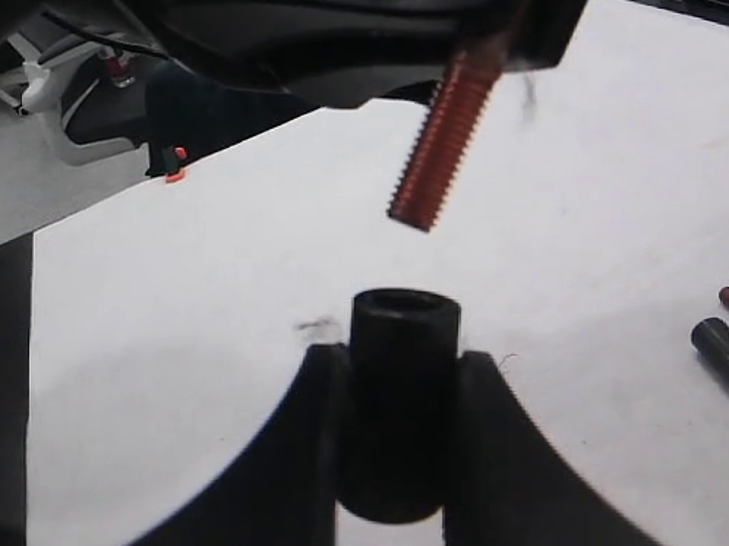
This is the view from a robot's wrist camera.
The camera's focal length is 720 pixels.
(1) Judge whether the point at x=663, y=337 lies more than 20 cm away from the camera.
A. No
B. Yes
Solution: B.
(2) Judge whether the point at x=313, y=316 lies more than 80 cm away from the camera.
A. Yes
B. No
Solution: B.
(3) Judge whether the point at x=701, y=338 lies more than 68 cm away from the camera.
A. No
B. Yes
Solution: A.
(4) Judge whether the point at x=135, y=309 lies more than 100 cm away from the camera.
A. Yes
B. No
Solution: B.
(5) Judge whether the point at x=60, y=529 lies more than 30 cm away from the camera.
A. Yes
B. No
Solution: A.
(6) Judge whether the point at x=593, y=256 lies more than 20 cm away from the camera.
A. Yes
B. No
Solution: A.
